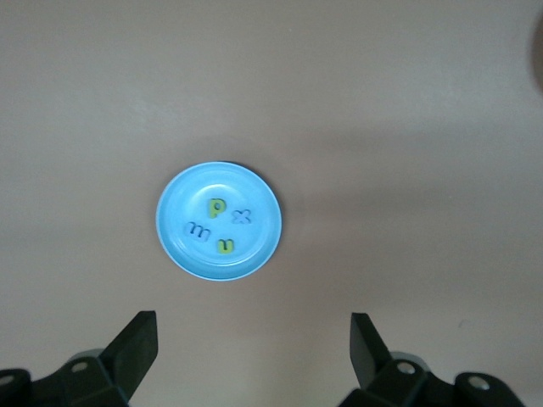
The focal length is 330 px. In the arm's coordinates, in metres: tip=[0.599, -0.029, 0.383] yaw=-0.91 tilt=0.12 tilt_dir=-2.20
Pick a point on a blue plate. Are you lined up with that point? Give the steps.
Blue plate: at (217, 211)
Where the gripper would land: (260, 198)
Error right in the image: about -0.071 m
Error up in the image: about -0.020 m
Image right, in the arm's axes = (cos(yaw), sin(yaw)) = (cos(-0.91), sin(-0.91)) = (0.614, -0.790)
Image up, in the arm's axes = (-sin(yaw), cos(yaw)) = (0.790, 0.614)
Move = error right * image right + error up * image up = -0.071 * (0.614, -0.790) + (-0.020) * (0.790, 0.614) = (-0.059, 0.044) m
Goal = tip + move = (0.599, -0.029) + (-0.059, 0.044) = (0.540, 0.015) m
Distance to move = sqrt((-0.059)^2 + 0.044^2) = 0.074 m
Lined up (within 0.02 m)? 0.074 >= 0.02, so no
